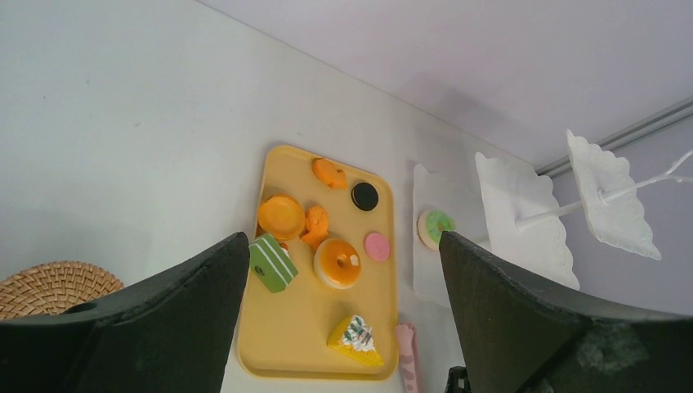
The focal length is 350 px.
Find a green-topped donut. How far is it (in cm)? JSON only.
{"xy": [436, 223], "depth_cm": 59.5}
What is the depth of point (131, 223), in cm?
38.5
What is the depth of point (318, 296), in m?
0.464
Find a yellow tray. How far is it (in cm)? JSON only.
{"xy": [289, 319], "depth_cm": 43.3}
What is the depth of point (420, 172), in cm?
66.6
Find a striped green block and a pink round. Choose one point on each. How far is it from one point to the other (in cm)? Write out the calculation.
Striped green block: pixel (275, 270), depth ~ 41.1 cm
Pink round: pixel (376, 245), depth ~ 54.2 cm
Difference in the image plane ~ 12.9 cm
Depth difference = 54.2 - 41.1 = 13.1 cm
Total distance = sqrt(difference in the image plane**2 + depth difference**2) = sqrt(12.9**2 + 13.1**2) = 18.4 cm
